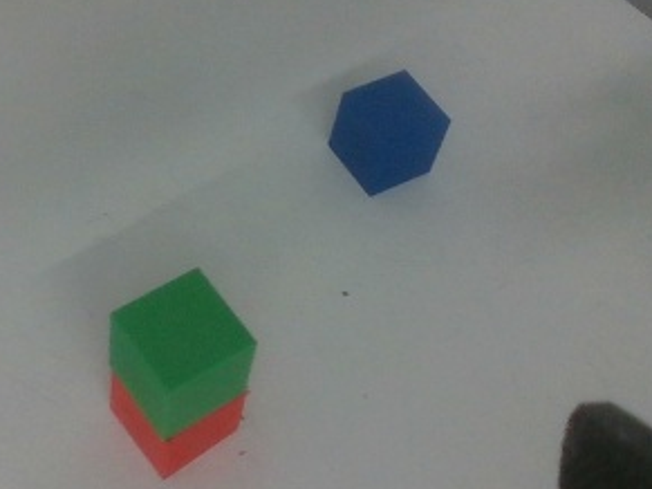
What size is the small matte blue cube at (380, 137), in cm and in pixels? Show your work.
True span: about 6.8 cm
Opposite edges: (345, 166), (429, 99)
Span in the image = sqrt((429 - 345)^2 + (166 - 99)^2) = 107 px
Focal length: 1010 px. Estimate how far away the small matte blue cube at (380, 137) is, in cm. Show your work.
Distance = focal length * true span / span in the image = 1010 * 6.8 / 107 = 64.2 cm
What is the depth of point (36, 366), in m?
0.578
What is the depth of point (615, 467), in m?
0.103
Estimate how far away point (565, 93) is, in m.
0.734
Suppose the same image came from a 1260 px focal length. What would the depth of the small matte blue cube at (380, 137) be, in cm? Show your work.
Distance = focal length * true span / span in the image = 1260 * 6.8 / 107 = 80.1 cm
